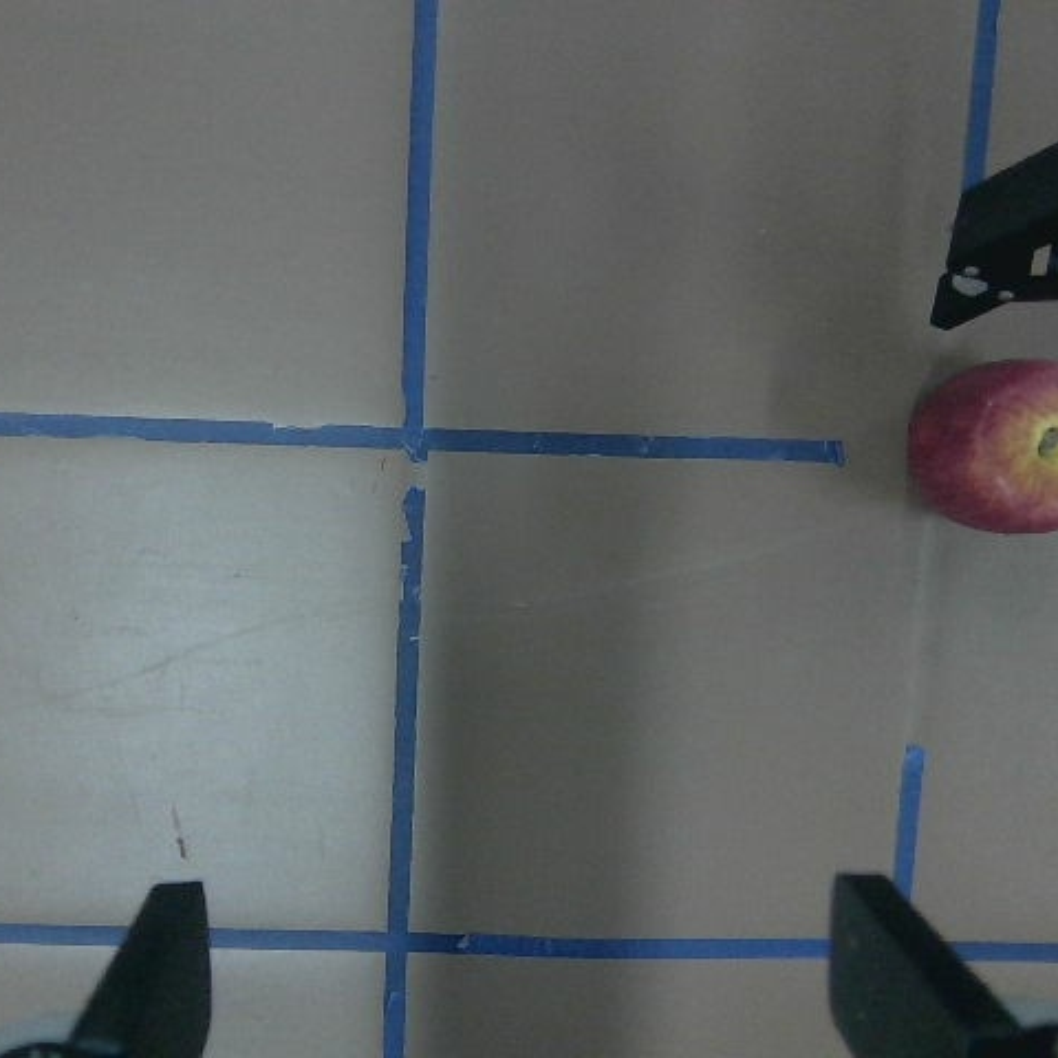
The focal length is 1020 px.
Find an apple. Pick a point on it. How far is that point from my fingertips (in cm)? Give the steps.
Where the fingertips would meet: at (512, 899), depth ≈ 16.0 cm
Apple: at (1017, 446), depth ≈ 40.2 cm
Forward = object depth − fingertip depth = 40.2 − 16.0 = 24.2 cm
Right of the fingertips ≈ 21.7 cm
Down from the fingertips ≈ -9.2 cm
Straight-line distance = √(forward² + right² + down²) = √(24.2² + 21.7² + (-9.2)²) = 33.8 cm
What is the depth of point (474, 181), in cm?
44.6
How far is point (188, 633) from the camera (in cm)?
46.8
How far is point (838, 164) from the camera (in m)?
0.45
